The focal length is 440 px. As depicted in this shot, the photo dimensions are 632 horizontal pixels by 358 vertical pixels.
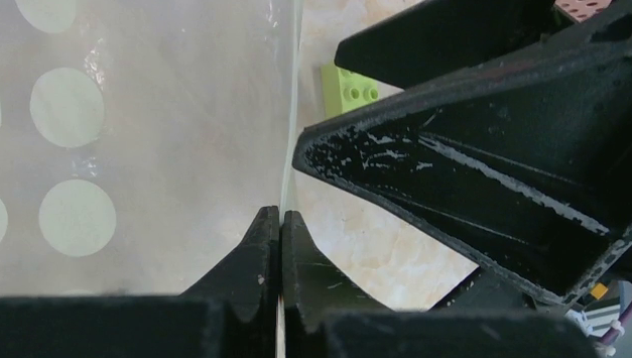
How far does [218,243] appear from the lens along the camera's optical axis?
9.68 inches

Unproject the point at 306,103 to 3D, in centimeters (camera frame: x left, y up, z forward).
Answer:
(0.7, 5.0, 28.7)

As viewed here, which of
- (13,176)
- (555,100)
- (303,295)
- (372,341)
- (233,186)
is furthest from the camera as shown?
(233,186)

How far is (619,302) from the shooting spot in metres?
0.473

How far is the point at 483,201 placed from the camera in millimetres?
120

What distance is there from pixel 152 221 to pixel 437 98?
0.172 metres

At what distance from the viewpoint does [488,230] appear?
0.124 meters

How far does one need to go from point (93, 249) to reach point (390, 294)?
20.0 cm

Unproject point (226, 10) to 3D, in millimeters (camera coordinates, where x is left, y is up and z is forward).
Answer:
(55, 103, 259)

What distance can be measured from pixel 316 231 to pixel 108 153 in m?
0.135

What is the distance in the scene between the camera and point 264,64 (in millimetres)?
271

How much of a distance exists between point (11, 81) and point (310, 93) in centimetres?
17.1

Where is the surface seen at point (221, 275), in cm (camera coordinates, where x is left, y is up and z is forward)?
(2.0, -2.0, 8.9)

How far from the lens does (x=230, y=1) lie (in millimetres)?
261

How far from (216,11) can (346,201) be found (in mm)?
147

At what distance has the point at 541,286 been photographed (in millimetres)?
116

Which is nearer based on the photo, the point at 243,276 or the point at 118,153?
the point at 243,276

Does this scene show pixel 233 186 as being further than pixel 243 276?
Yes

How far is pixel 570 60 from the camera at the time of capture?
0.303 feet

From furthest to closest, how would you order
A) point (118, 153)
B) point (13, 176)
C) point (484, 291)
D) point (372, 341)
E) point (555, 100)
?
point (484, 291) > point (118, 153) > point (13, 176) > point (555, 100) > point (372, 341)

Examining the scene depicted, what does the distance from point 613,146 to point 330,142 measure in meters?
0.067

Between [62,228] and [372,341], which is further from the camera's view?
[62,228]

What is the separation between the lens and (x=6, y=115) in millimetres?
191
